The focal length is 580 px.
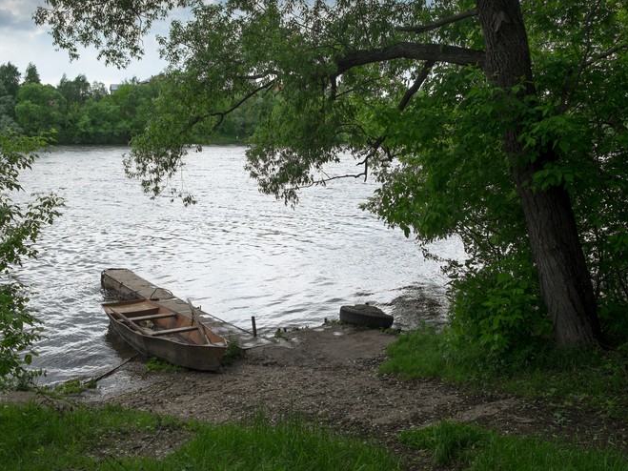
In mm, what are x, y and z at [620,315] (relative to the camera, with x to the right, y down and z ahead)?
(4429, 1151, 8596)

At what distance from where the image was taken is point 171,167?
11.9 m

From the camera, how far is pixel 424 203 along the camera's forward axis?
8.84 metres

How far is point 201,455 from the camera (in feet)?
18.1

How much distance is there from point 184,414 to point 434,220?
4.94 m

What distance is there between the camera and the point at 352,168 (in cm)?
5129

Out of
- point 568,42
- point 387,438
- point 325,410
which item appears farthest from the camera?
point 568,42

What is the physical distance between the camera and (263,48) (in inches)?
384

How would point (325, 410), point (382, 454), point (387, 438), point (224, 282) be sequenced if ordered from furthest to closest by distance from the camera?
1. point (224, 282)
2. point (325, 410)
3. point (387, 438)
4. point (382, 454)

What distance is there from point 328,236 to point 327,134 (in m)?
19.1

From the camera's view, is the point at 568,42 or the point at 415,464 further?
the point at 568,42

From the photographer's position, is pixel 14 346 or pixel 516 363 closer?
pixel 14 346

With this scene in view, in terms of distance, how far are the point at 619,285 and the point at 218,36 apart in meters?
7.87

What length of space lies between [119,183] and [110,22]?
1529 inches

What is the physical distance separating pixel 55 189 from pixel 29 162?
36.0m

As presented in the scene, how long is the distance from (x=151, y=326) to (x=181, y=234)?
611 inches

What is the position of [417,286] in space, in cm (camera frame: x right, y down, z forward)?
(374, 184, 2112)

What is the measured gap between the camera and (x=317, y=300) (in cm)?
1983

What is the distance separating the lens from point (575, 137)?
273 inches

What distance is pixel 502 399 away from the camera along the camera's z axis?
760 cm

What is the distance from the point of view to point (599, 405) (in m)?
6.88

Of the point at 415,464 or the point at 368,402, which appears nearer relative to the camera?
the point at 415,464

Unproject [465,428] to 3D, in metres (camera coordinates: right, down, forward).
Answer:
(1.57, 2.00, 6.08)
